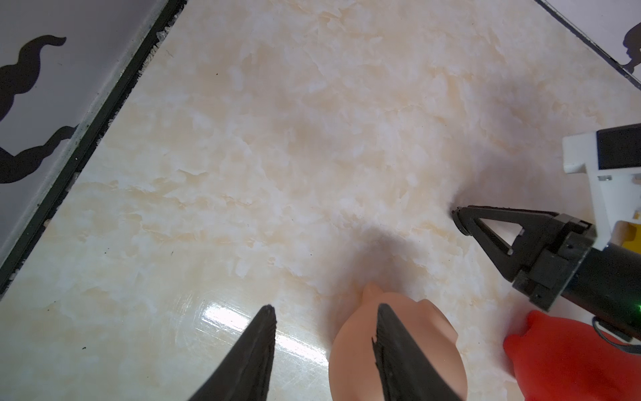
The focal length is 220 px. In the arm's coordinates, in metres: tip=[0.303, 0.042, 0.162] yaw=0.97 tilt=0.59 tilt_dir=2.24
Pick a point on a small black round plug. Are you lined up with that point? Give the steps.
Small black round plug: at (458, 225)
Going straight down, the gripper lands at: (295, 255)
Gap right in the image: about 0.197 m
Gap up in the image: about 0.027 m
Image right, in the arm's axes = (cos(yaw), sin(yaw)) = (cos(0.97), sin(0.97)) = (0.565, 0.825)
Image up, in the arm's axes = (-sin(yaw), cos(yaw)) = (-0.825, 0.565)
Move = gap right * image right + gap up * image up = 0.197 * (0.565, 0.825) + 0.027 * (-0.825, 0.565) = (0.089, 0.178) m
New position = tip + move = (0.303, 0.042) + (0.089, 0.178) = (0.392, 0.220) m
Length of the move = sqrt(0.089^2 + 0.178^2) = 0.199 m
Lined up (within 0.02 m)? 0.199 >= 0.02, so no
